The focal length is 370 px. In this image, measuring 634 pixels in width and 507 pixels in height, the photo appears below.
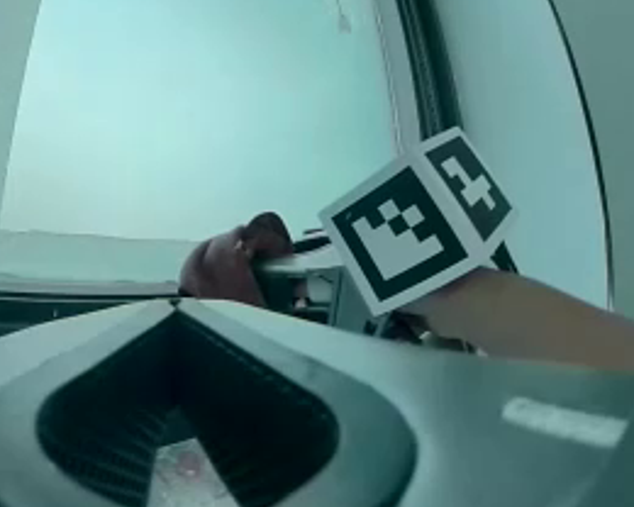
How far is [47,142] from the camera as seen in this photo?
0.706 ft

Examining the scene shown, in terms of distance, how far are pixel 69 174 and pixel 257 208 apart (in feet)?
0.715

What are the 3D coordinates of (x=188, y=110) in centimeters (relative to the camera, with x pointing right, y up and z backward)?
(-12.0, 13.7, -33.0)

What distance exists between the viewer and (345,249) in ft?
0.695

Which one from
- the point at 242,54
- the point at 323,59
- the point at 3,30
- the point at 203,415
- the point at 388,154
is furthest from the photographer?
the point at 388,154

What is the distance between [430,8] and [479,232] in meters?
0.815

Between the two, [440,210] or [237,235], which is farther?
[237,235]

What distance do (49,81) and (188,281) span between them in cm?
19.3

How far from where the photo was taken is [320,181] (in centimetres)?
52.6

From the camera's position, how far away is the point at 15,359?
0.067 metres

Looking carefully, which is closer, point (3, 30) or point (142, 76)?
point (3, 30)

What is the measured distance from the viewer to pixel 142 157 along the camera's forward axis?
0.289 metres

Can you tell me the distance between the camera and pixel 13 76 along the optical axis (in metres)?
0.183

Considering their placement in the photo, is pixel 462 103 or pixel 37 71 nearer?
pixel 37 71

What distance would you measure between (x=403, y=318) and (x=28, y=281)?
9.60 inches

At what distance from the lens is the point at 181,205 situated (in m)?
0.328

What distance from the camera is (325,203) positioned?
1.765 ft

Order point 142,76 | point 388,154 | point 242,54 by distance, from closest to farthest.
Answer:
1. point 142,76
2. point 242,54
3. point 388,154

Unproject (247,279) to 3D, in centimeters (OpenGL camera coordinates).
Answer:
(-4.8, -1.9, -27.1)

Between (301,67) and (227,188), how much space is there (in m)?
0.245

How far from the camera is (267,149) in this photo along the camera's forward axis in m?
0.430

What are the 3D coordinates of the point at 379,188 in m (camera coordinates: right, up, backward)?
(0.032, 0.031, -0.197)

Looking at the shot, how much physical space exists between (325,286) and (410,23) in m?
0.755
